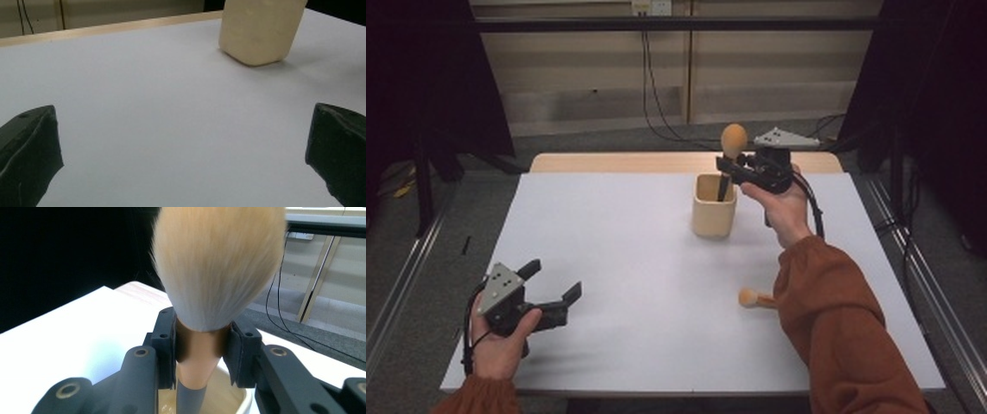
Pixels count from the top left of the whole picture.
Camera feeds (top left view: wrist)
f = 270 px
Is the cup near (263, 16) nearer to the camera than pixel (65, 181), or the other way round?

pixel (65, 181)

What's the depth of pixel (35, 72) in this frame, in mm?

305 mm

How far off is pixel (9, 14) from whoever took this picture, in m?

1.21 m

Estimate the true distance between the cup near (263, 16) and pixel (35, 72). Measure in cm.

28 cm

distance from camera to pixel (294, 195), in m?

0.21 m

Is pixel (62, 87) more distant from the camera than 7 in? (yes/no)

yes

